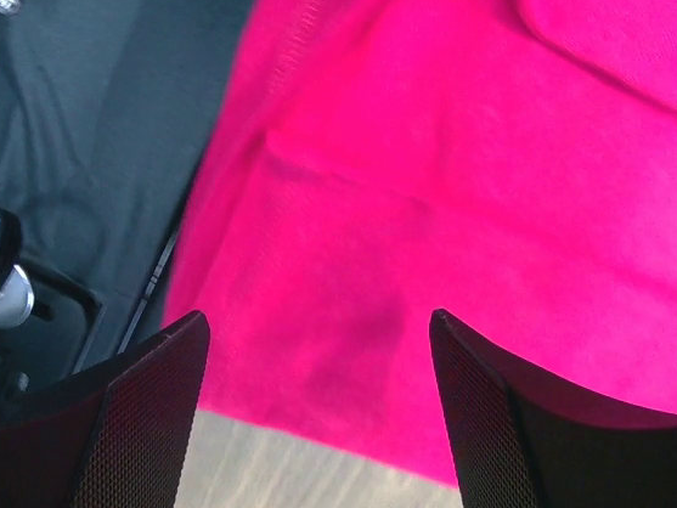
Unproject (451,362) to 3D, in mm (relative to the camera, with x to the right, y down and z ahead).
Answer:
(30, 29, 125)

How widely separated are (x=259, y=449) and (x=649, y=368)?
15.5cm

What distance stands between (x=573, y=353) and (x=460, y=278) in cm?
5.3

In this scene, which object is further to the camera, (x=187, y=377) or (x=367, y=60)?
(x=367, y=60)

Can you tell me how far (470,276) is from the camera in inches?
6.72

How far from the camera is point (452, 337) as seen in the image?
0.410 ft

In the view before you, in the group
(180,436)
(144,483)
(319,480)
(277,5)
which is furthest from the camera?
(319,480)

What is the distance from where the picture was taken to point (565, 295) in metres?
0.172

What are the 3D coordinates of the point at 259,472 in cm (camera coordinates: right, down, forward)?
(-3.3, 9.0, 19.5)

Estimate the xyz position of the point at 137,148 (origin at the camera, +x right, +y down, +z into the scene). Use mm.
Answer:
(-69, -36, 162)

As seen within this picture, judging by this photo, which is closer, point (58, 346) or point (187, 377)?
point (187, 377)

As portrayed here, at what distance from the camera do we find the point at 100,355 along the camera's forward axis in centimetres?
18.3

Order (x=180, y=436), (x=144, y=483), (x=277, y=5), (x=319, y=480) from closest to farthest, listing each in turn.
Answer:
(x=144, y=483)
(x=180, y=436)
(x=277, y=5)
(x=319, y=480)

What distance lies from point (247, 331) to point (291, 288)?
2.3cm

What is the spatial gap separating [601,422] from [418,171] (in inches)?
4.42

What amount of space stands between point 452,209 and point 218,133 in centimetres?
8.4

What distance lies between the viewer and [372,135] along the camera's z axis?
0.160 metres

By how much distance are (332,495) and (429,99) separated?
161mm

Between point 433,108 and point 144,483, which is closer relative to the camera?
point 144,483

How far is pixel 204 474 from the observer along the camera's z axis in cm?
19.5

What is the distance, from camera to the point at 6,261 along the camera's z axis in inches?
6.60

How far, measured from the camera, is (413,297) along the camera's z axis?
0.567ft

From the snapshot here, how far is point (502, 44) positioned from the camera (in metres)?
0.154
